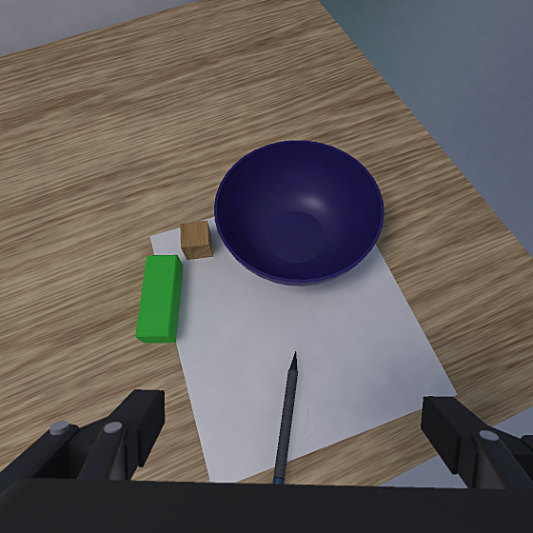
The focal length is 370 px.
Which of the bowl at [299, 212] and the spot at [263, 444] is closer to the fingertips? the spot at [263, 444]
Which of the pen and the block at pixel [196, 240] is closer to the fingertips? the pen
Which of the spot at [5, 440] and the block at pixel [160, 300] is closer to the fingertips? the block at pixel [160, 300]
